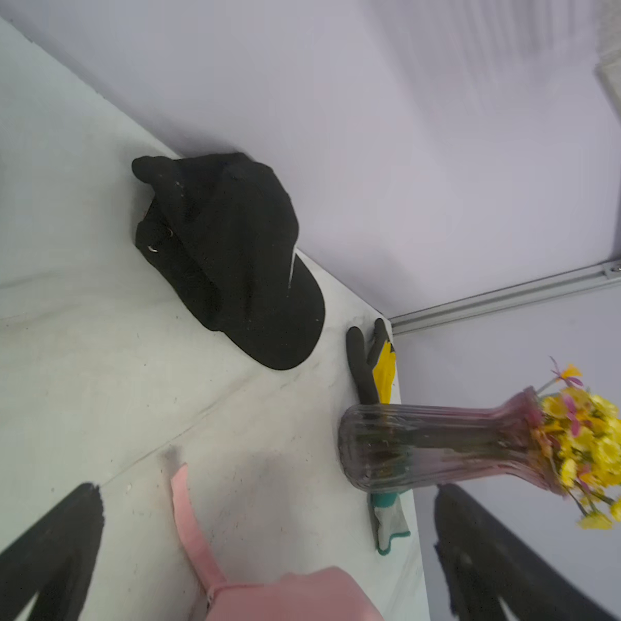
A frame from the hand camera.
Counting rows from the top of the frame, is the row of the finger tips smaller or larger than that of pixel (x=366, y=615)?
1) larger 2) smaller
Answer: 2
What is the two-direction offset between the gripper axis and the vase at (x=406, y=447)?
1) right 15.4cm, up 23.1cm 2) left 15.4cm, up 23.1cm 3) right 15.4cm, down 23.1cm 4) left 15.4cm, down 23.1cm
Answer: 3
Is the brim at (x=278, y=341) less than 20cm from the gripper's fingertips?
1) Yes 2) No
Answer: 2
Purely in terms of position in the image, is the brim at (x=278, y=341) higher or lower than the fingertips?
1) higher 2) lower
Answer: 1
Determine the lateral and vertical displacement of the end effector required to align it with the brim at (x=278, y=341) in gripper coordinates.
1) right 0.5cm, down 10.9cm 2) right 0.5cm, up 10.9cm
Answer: 1
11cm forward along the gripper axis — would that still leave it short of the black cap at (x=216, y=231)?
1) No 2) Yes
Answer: 2
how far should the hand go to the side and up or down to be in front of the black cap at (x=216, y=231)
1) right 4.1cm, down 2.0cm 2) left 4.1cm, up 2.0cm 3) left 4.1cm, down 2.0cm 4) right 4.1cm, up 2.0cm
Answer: 2
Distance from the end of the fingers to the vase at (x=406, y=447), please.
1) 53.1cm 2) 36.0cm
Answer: 2
